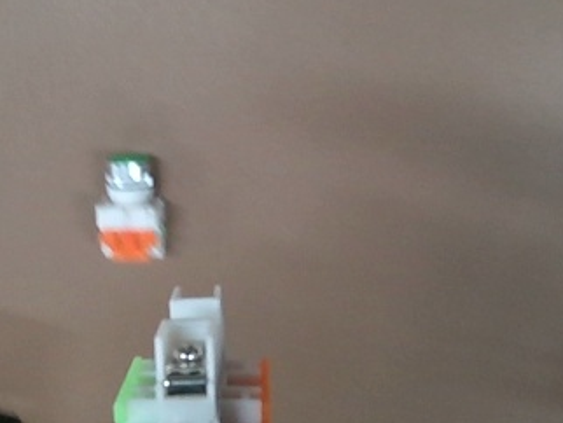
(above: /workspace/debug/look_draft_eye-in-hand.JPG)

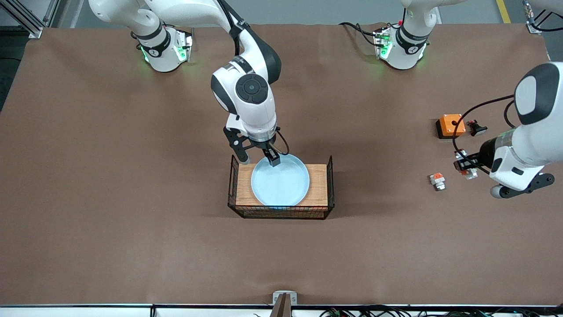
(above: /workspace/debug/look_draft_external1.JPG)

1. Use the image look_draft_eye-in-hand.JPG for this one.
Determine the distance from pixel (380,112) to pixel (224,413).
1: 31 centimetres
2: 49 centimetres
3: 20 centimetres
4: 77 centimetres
1: 31 centimetres
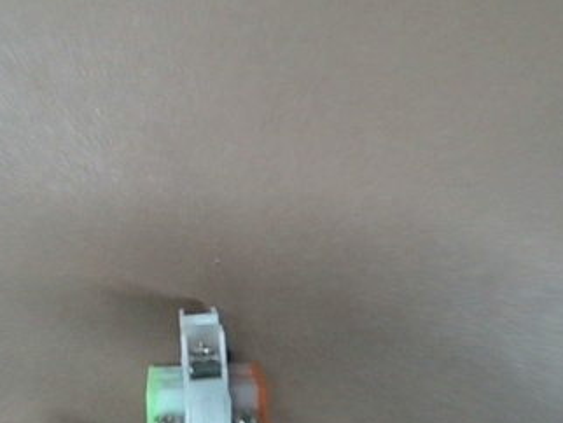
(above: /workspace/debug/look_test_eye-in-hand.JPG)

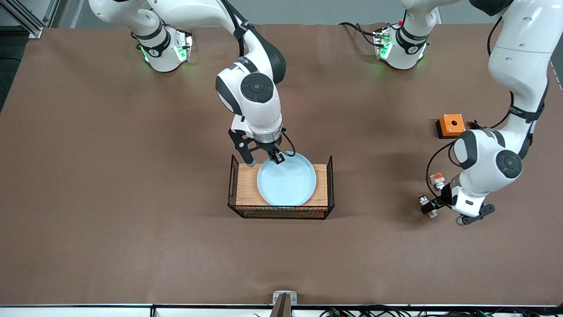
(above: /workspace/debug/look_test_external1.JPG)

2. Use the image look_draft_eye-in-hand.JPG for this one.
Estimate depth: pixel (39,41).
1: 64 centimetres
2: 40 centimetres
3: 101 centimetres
2: 40 centimetres
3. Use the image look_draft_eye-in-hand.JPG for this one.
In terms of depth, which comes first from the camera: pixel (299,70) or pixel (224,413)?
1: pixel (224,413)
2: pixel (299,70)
1: pixel (224,413)
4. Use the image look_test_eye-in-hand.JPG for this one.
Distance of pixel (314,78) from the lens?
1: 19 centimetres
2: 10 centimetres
1: 19 centimetres
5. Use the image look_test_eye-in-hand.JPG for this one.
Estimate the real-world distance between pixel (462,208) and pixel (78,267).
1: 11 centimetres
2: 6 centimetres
1: 11 centimetres
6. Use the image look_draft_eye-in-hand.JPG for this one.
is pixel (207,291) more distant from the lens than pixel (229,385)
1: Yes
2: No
1: Yes
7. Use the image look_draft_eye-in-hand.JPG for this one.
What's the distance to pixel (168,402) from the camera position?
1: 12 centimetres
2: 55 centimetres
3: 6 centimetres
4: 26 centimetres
1: 12 centimetres
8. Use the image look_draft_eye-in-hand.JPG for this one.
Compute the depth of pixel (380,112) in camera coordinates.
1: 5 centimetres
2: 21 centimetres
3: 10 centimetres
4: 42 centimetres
4: 42 centimetres
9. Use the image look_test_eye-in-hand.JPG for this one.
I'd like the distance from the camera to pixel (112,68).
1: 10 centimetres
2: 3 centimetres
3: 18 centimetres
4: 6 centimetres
3: 18 centimetres
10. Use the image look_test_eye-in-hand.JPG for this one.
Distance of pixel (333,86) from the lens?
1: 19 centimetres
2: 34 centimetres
1: 19 centimetres
